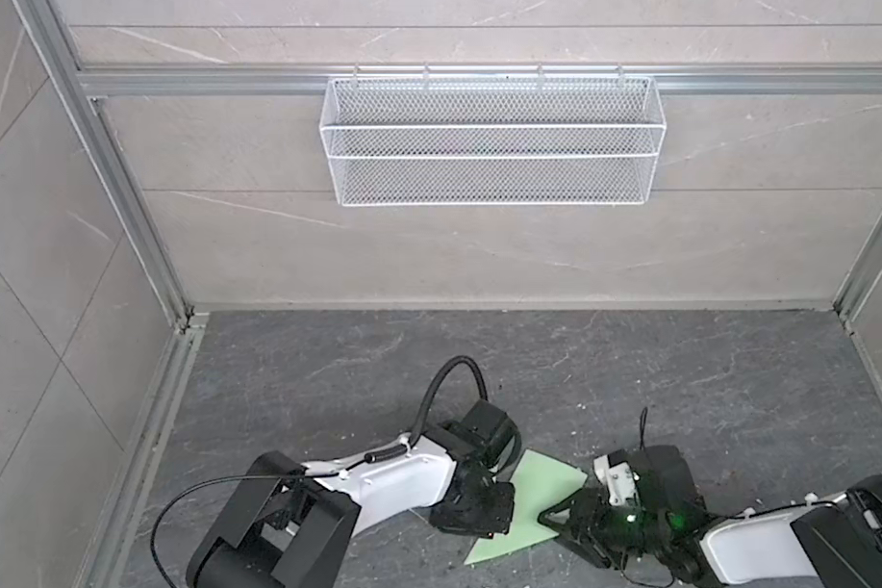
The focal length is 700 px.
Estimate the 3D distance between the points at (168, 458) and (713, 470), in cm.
80.4
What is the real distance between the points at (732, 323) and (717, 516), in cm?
51.8
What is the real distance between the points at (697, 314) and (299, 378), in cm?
69.3
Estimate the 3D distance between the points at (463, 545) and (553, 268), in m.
0.51
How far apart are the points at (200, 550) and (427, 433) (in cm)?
25.9
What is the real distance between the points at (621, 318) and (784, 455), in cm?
34.9
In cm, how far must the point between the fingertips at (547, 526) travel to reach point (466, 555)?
11.5
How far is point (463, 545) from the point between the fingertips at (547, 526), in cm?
11.7
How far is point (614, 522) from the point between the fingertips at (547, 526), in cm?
12.0
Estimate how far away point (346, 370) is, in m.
1.15
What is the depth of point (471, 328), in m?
1.21
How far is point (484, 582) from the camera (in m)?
0.92
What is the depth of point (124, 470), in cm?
108.6
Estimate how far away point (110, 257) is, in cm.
106.6
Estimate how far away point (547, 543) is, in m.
0.95
